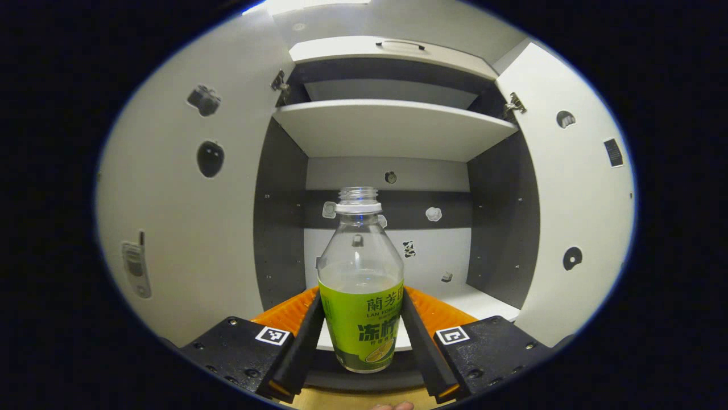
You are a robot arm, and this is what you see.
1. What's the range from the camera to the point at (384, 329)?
10.2 cm
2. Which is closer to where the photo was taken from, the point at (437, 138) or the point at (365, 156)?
The point at (437, 138)
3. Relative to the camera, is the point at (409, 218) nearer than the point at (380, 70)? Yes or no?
No
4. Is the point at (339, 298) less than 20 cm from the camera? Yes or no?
Yes
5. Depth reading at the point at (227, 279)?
14.7 cm
